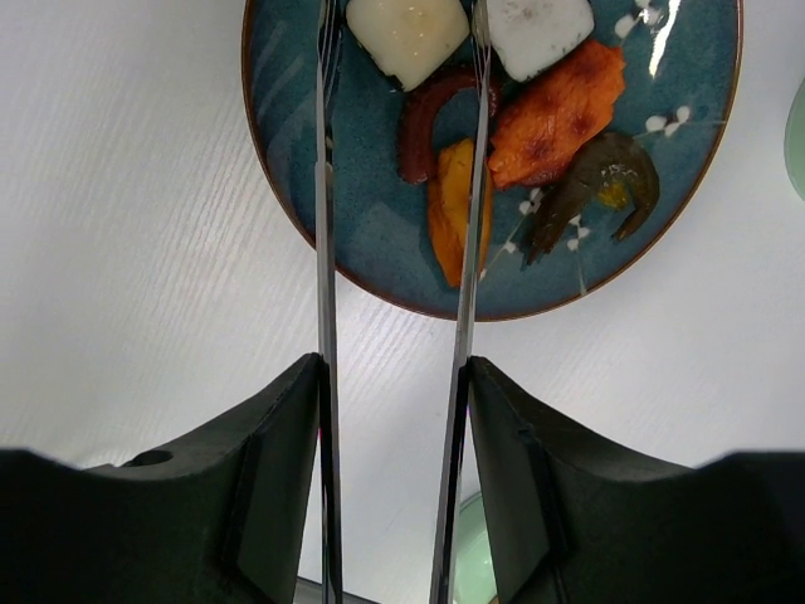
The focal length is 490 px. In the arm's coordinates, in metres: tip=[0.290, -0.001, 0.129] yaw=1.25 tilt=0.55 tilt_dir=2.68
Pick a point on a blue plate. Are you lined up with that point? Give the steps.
Blue plate: pixel (681, 43)
Going straight down, the gripper lands at: (383, 286)
Error right in the image ≈ 0.133 m
Error up in the image ≈ 0.112 m
Image right, in the arm's axes = (cos(yaw), sin(yaw)) = (cos(1.25), sin(1.25)) = (0.315, 0.949)
Image up, in the arm's axes = (-sin(yaw), cos(yaw)) = (-0.949, 0.315)
Move = error right · image right + error up · image up = 0.133 · (0.315, 0.949) + 0.112 · (-0.949, 0.315) = (-0.064, 0.161) m
New position = tip + move = (0.290, -0.001) + (-0.064, 0.161) = (0.226, 0.160) m
Distance to move = √((-0.064)² + 0.161²) = 0.173 m
Lined up (within 0.02 m)? 0.173 ≥ 0.02, so no
